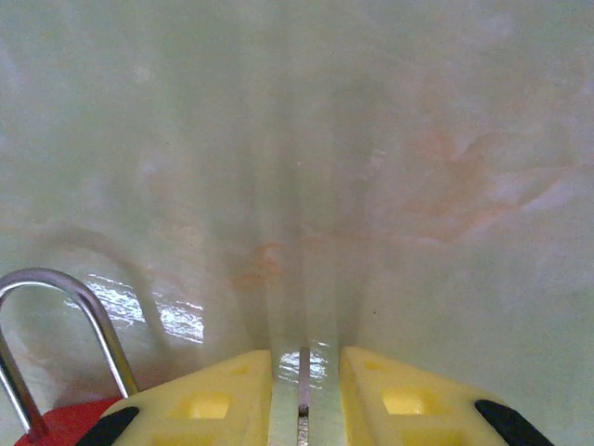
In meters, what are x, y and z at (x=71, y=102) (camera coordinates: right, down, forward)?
(-0.050, -0.026, 0.078)

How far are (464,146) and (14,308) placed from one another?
117 mm

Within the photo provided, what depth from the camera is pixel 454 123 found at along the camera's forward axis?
7.9 centimetres

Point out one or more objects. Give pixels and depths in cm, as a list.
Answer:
- key [303, 396]: 9.7 cm

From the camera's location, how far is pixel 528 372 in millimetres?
95

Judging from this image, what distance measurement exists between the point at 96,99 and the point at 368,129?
0.060 m

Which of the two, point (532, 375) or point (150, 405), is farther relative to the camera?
point (532, 375)

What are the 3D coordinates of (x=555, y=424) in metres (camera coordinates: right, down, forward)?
(0.071, 0.055, 0.099)

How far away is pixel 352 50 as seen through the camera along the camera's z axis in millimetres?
75

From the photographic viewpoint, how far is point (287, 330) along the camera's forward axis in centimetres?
9.2

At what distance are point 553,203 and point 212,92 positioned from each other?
0.268 feet

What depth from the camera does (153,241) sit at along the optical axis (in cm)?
8.6

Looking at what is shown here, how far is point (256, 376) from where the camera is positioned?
75 mm

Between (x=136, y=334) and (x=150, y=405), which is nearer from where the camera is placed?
(x=150, y=405)

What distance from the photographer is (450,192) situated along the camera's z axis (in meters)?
0.083

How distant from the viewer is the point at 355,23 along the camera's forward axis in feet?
0.242

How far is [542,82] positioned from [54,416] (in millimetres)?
144
